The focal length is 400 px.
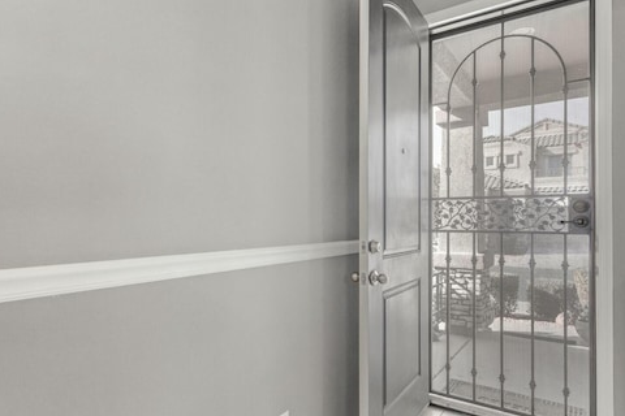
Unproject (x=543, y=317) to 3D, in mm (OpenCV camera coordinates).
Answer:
(1214, 580, 2092)

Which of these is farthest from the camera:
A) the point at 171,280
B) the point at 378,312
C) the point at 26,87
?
the point at 378,312

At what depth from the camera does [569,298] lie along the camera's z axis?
6.67 feet

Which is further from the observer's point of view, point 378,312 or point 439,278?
point 439,278

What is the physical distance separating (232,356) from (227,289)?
0.72 feet

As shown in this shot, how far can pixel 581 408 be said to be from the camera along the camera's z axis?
1.99 metres

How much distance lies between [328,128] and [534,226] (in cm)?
124

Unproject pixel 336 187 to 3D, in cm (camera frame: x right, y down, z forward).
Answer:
(11, -9, 184)

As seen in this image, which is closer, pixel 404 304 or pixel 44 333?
pixel 44 333

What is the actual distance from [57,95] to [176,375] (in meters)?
0.76

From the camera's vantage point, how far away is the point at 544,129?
2.12 m

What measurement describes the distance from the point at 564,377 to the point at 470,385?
0.48m

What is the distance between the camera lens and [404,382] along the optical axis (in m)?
2.00

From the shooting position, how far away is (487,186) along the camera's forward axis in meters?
2.25

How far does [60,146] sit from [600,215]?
2.20 meters

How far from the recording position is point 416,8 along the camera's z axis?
2.18 meters

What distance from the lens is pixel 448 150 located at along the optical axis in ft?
7.87

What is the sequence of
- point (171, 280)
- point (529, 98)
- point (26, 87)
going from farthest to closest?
point (529, 98), point (171, 280), point (26, 87)

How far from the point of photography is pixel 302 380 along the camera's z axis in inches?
62.4

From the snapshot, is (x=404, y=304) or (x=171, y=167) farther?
(x=404, y=304)

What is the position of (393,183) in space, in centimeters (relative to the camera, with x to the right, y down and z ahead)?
(38, -11, 188)

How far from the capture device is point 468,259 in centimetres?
232

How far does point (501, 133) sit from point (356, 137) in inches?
33.9
